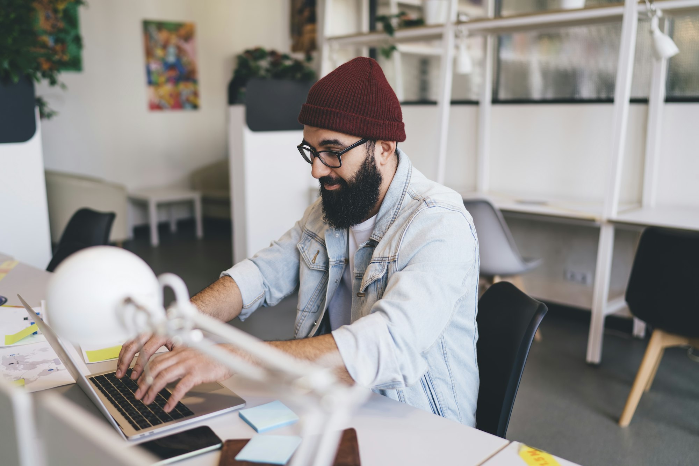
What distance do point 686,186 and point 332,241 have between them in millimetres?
2592

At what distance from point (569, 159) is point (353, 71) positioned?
8.84 ft

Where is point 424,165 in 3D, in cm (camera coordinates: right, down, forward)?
(57, -51, 436)

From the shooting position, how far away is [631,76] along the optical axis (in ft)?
10.2

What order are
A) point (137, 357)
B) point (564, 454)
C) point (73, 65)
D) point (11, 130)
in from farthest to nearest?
point (73, 65) → point (11, 130) → point (564, 454) → point (137, 357)

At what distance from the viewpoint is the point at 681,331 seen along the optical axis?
226 cm

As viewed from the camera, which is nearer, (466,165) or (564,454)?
(564,454)

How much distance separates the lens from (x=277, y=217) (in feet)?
13.5

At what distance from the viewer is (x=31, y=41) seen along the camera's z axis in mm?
3213

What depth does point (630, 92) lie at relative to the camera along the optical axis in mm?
3352

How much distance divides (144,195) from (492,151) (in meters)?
3.69

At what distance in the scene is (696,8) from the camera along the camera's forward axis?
2740mm

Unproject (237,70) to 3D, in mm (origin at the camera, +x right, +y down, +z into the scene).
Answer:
(-1244, -1810, 6434)

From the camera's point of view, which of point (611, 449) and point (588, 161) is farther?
point (588, 161)

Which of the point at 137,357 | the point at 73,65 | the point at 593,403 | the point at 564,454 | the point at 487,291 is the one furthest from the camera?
the point at 73,65

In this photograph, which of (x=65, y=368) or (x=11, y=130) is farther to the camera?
(x=11, y=130)

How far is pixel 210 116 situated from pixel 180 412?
629cm

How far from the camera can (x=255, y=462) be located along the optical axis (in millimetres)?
877

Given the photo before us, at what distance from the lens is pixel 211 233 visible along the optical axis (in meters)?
6.30

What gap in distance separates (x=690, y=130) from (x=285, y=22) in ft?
16.2

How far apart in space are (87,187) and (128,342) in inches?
167

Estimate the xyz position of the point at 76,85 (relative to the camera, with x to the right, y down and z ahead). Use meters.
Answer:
(-2.75, -1.49, 5.84)

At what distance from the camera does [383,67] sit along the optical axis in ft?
15.3
